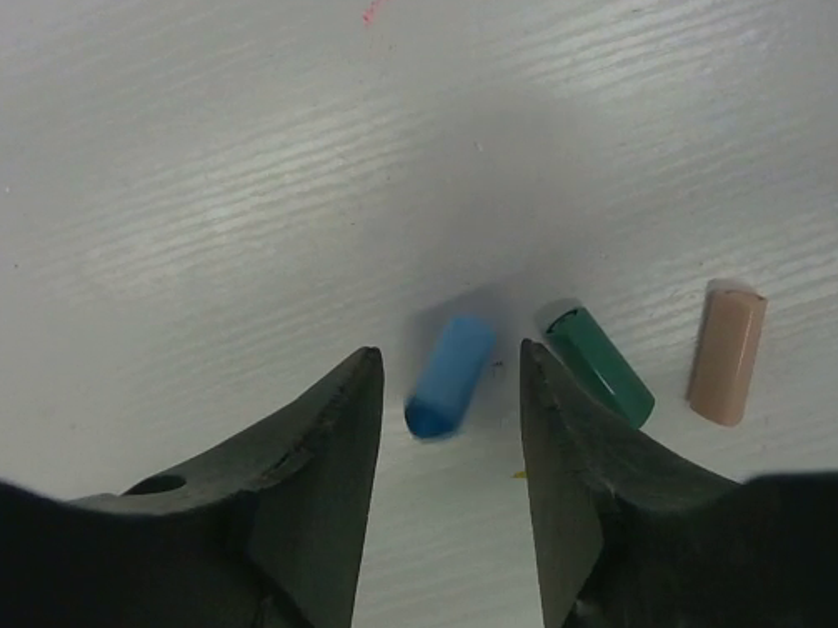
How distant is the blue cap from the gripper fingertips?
About 1.2 cm from the blue cap.
